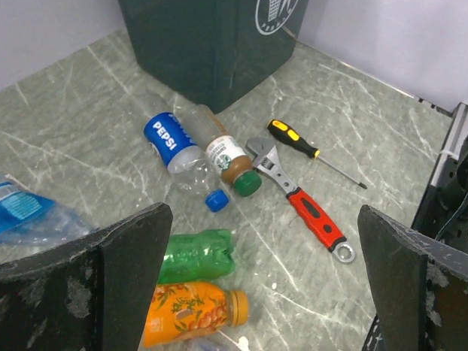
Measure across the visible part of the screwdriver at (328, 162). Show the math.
Real size: about 19.8 cm
Edges: (269, 123), (366, 188)
Apparent size = sqrt((366 - 269)^2 + (188 - 123)^2) = 117 px
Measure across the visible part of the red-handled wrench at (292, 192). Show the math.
Real size: about 25.0 cm
Edges: (251, 138), (345, 262)
Apparent size = sqrt((345 - 251)^2 + (262 - 138)^2) = 156 px
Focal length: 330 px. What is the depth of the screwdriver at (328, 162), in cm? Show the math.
Distance = focal length * real size / apparent size = 330 * 19.8 / 117 = 55.8 cm
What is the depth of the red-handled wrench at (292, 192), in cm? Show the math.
Distance = focal length * real size / apparent size = 330 * 25.0 / 156 = 52.9 cm
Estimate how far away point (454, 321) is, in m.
0.069
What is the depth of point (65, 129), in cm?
52.5
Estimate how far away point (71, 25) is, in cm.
60.3
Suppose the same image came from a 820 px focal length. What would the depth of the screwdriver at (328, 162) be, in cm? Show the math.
Distance = focal length * real size / apparent size = 820 * 19.8 / 117 = 138.8 cm
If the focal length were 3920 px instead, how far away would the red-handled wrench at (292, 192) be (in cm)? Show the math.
Distance = focal length * real size / apparent size = 3920 * 25.0 / 156 = 628.2 cm
